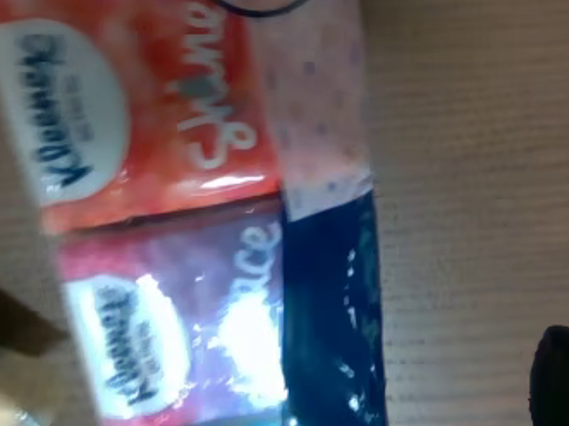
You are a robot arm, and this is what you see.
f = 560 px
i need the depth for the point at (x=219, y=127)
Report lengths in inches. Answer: It's 4.2 inches away.
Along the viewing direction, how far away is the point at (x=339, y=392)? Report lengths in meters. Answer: 0.136 meters.
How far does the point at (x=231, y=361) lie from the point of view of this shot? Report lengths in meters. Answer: 0.126 meters.
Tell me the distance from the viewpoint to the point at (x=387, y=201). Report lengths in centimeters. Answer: It's roughly 18.3 centimeters from the lens.
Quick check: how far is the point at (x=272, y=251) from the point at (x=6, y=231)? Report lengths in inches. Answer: Estimated: 3.7 inches.
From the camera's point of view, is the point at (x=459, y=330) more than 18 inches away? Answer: no
